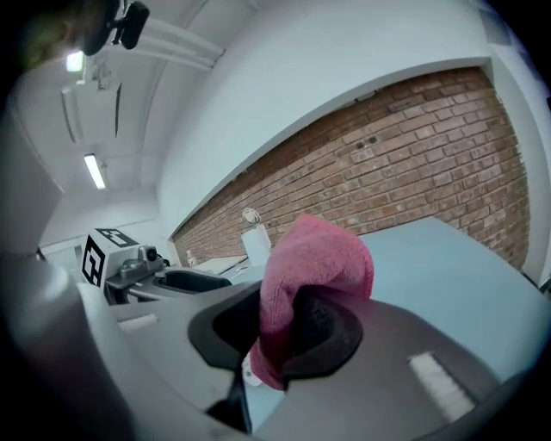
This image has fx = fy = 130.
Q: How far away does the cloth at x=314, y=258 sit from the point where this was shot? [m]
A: Somewhere near 0.085 m.
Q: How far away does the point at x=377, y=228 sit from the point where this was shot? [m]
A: Somewhere near 0.568 m.
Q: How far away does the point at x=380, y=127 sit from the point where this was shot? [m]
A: Somewhere near 0.462 m.
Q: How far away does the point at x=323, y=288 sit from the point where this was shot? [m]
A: Somewhere near 0.081 m.
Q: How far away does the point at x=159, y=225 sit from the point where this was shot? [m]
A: Somewhere near 2.953 m.
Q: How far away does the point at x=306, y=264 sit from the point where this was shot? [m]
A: Somewhere near 0.083 m.
